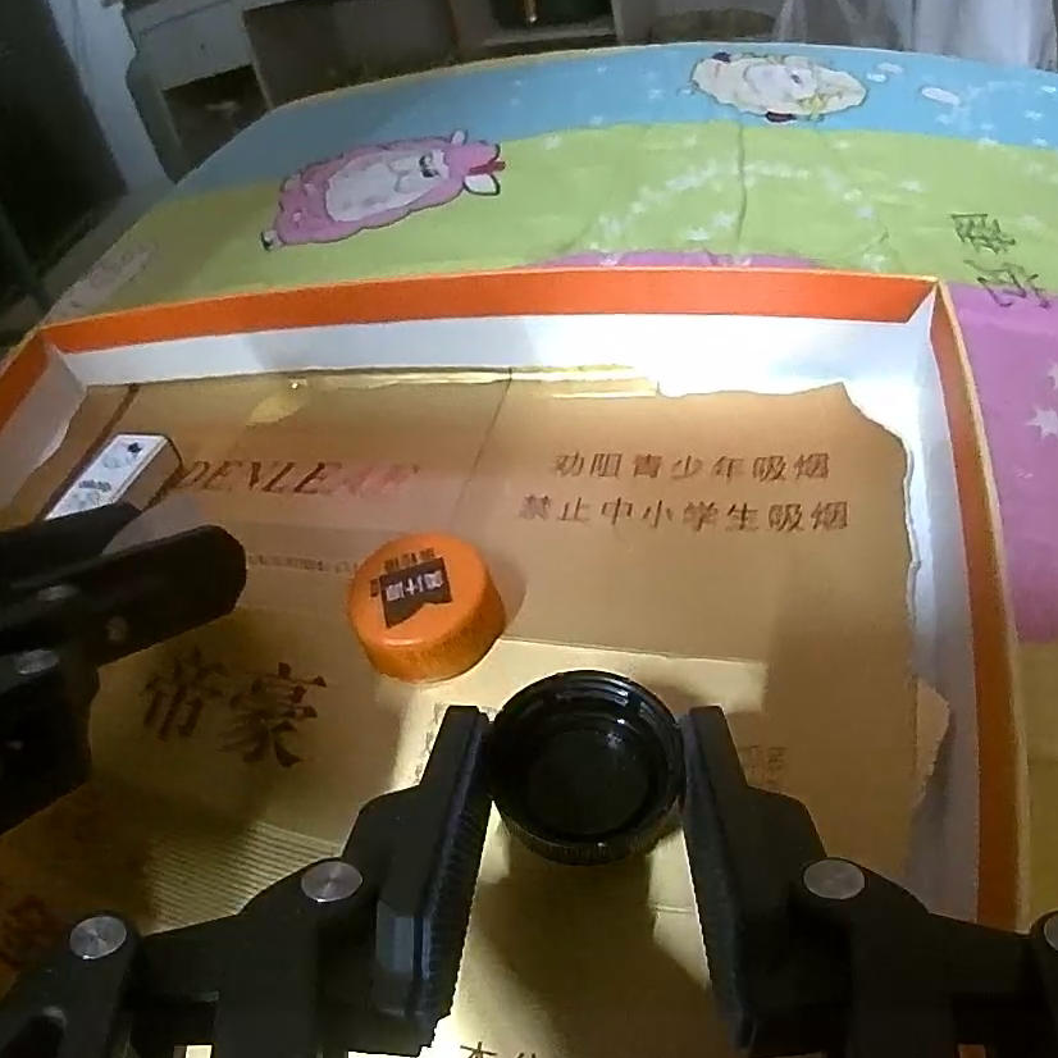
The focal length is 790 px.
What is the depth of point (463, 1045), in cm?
11.0
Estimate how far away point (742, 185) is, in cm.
27.3
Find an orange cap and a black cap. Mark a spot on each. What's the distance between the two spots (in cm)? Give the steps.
Orange cap: at (423, 598), depth ~ 14.8 cm
Black cap: at (587, 755), depth ~ 11.7 cm
Difference in the image plane ~ 3.8 cm
Depth difference = 14.8 - 11.7 = 3.1 cm
Total distance = sqrt(difference in the image plane**2 + depth difference**2) = sqrt(3.8**2 + 3.1**2) = 4.9 cm
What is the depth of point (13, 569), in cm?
13.5
